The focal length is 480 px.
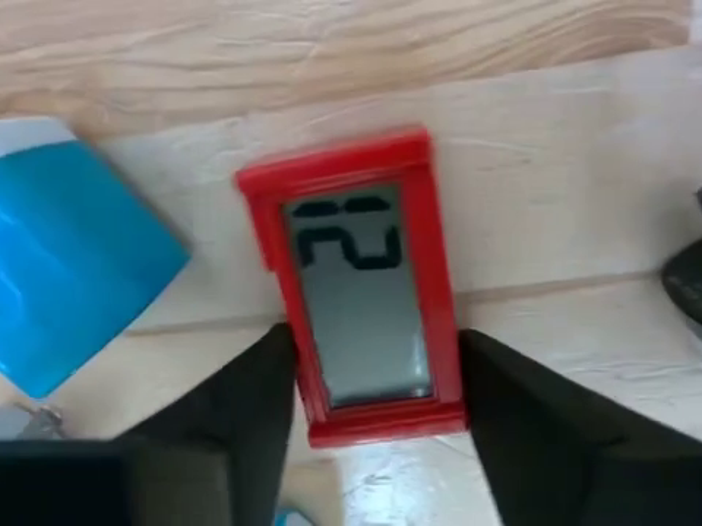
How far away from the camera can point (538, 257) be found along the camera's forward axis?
10.1 centimetres

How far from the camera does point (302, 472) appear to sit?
124mm

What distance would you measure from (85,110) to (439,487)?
0.399 feet

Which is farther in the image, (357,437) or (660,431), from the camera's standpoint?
(357,437)

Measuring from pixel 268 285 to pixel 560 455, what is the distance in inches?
2.53

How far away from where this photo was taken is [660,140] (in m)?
0.092

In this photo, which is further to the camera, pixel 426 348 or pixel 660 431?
pixel 426 348

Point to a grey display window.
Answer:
[363, 298]

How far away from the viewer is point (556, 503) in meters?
0.068

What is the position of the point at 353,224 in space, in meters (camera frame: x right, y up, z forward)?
(0.000, 0.007, 0.088)

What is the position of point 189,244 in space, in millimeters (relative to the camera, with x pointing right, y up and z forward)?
(-35, 4, 101)

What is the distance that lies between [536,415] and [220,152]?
0.073m

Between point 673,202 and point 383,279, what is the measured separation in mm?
60

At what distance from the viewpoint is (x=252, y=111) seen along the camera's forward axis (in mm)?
91

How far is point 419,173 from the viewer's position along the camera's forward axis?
84 millimetres

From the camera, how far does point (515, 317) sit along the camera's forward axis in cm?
10.6

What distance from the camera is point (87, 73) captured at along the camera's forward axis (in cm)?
8.8
